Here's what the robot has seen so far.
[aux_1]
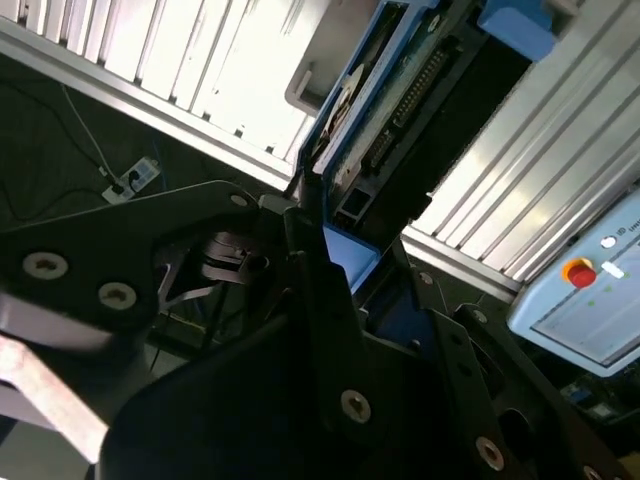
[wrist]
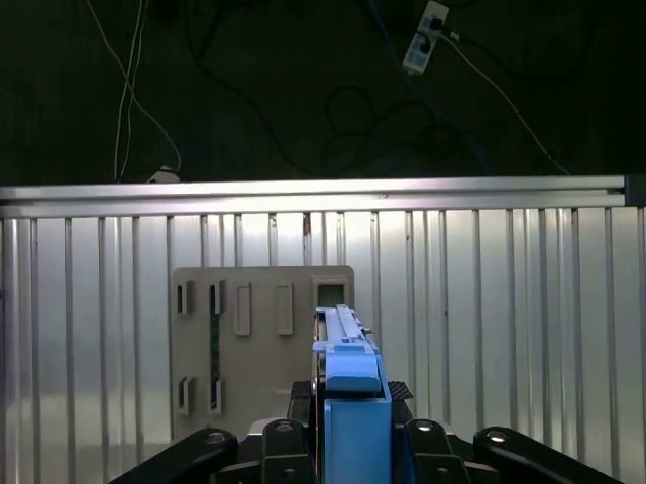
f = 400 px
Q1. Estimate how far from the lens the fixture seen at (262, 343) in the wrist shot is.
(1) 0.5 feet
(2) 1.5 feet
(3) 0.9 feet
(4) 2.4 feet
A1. (2) 1.5 feet

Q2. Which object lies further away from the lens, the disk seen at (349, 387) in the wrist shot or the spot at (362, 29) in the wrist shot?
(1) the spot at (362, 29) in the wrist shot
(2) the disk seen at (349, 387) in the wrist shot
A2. (1) the spot at (362, 29) in the wrist shot

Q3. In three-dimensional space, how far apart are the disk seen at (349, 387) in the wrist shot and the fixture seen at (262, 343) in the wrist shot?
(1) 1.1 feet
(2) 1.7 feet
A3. (1) 1.1 feet

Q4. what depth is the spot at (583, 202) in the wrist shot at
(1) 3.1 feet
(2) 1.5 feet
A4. (2) 1.5 feet

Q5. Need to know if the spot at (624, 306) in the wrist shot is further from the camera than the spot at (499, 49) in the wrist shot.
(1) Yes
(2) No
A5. (2) No

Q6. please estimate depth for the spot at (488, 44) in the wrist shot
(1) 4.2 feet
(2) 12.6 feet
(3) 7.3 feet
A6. (1) 4.2 feet

